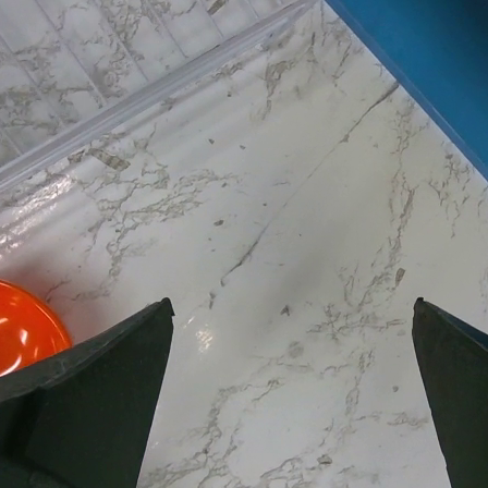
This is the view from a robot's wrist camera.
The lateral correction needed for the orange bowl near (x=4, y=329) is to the left.
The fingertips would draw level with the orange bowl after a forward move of 5.2cm.
